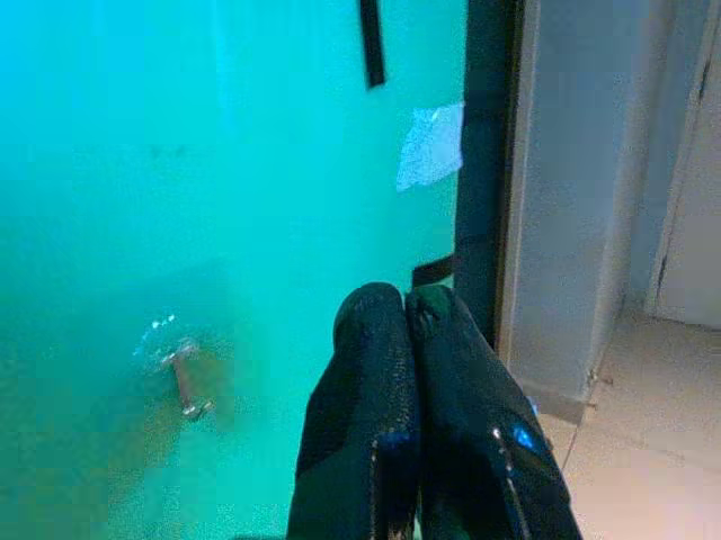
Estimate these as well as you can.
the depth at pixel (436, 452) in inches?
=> 2.5
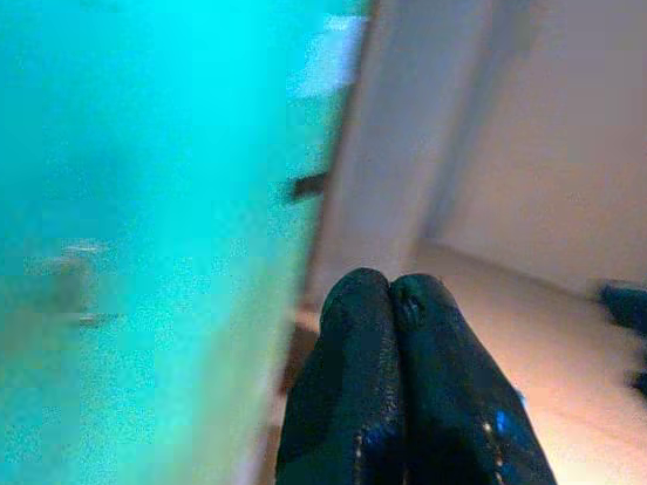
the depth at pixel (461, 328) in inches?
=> 2.8
